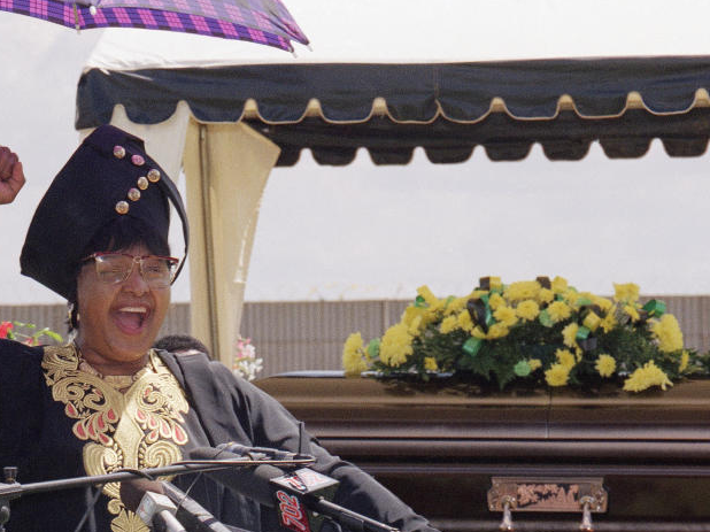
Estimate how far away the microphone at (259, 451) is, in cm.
505.9
